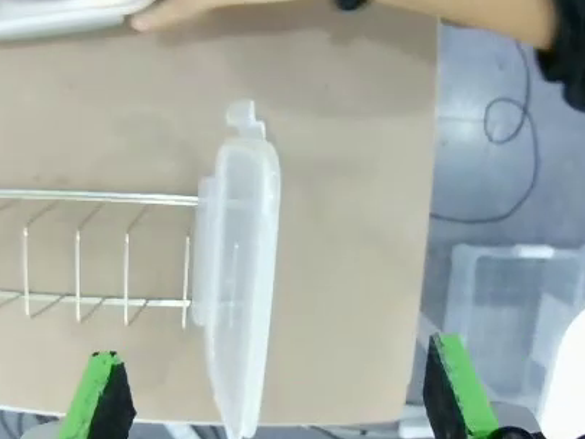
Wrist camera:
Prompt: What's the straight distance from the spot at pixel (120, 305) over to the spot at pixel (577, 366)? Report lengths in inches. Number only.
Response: 18.4

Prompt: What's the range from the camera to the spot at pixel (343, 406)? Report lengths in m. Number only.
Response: 0.472

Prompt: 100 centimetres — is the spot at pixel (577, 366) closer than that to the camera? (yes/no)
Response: yes

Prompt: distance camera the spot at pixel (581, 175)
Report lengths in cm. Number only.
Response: 140.8

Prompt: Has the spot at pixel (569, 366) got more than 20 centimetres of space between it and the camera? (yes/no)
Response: yes

